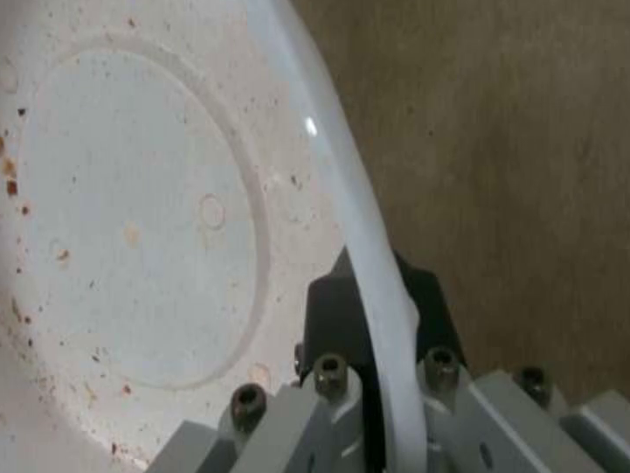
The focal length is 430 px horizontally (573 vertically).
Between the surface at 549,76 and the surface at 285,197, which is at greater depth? surface at 549,76
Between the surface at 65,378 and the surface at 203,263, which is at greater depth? surface at 65,378
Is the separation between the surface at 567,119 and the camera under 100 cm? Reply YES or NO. YES
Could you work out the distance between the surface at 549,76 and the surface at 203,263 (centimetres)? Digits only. 65
